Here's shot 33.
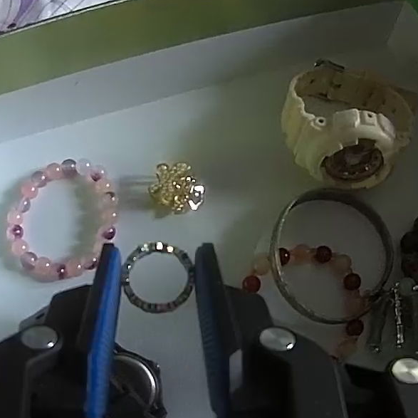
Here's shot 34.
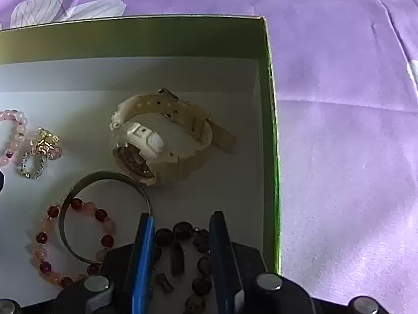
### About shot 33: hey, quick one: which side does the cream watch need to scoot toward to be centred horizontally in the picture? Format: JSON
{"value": "left"}

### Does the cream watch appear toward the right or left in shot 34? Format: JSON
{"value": "left"}

